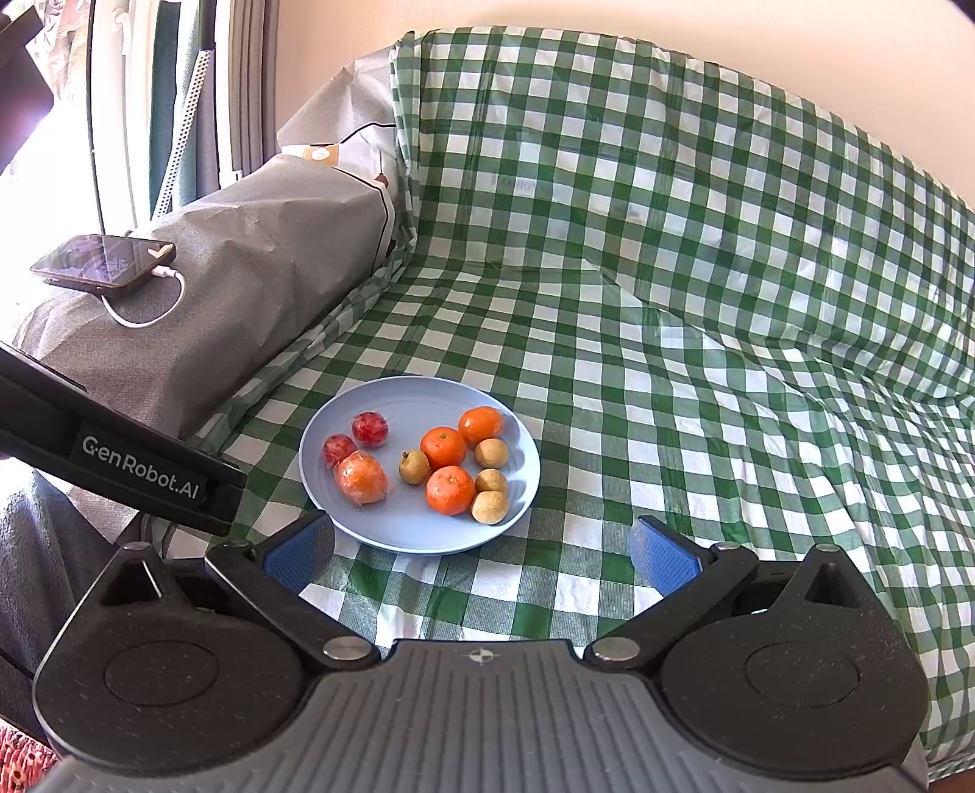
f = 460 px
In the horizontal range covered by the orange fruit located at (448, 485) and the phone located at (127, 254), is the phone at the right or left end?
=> left
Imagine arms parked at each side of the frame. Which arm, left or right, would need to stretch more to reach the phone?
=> right
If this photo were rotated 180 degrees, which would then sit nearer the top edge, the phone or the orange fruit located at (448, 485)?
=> the orange fruit
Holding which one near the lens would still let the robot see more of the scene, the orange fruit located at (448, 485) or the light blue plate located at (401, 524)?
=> the orange fruit
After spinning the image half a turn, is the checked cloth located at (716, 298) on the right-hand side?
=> no
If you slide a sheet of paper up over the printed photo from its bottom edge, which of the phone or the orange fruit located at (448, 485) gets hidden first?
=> the orange fruit
